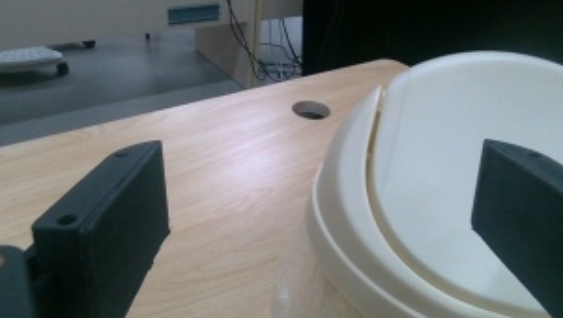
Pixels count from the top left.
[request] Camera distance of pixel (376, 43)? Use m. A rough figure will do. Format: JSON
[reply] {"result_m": 1.5}
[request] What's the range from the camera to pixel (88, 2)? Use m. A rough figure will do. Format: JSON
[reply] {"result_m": 1.3}
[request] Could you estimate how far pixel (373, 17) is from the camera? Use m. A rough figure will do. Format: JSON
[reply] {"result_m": 1.5}
